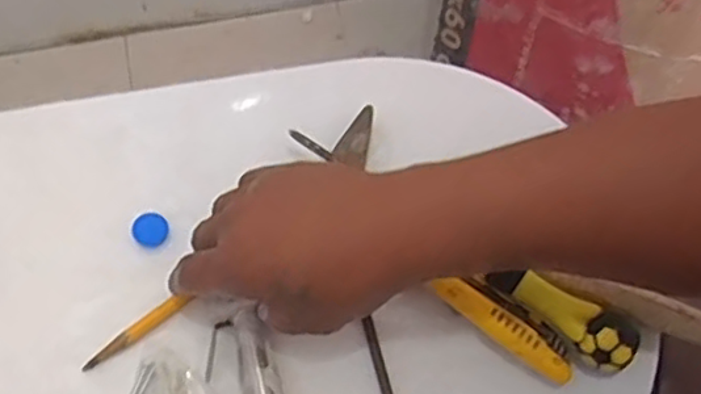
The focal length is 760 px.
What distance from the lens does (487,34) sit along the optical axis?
2.747 ft

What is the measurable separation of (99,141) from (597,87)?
49.3cm

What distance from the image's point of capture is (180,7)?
3.454 feet

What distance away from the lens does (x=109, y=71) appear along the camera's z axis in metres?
1.078

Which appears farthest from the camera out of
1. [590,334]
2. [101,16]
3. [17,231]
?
[101,16]

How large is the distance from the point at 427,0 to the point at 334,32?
0.143m

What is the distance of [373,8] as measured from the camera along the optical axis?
3.621 ft

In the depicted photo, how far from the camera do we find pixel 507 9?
2.643 ft

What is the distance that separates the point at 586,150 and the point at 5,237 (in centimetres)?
35.2

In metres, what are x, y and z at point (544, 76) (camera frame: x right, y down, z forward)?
(0.200, -0.124, 0.790)

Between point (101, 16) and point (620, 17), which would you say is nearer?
point (620, 17)

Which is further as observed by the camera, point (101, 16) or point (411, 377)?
point (101, 16)

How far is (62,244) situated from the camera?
47.4 cm

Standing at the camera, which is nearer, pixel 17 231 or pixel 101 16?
pixel 17 231

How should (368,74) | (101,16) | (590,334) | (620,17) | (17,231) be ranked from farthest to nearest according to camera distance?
(101,16) > (620,17) > (368,74) > (17,231) > (590,334)

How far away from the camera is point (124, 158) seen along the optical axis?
495 mm

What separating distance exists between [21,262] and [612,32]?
547 mm

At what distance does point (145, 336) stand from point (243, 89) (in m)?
0.181

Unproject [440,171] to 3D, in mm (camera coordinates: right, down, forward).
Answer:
(44, -12, 373)

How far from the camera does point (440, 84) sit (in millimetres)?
547

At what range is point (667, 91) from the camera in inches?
29.20

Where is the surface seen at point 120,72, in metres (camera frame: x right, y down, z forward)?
(-0.324, -0.175, 1.084)

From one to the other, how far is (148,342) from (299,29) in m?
0.750
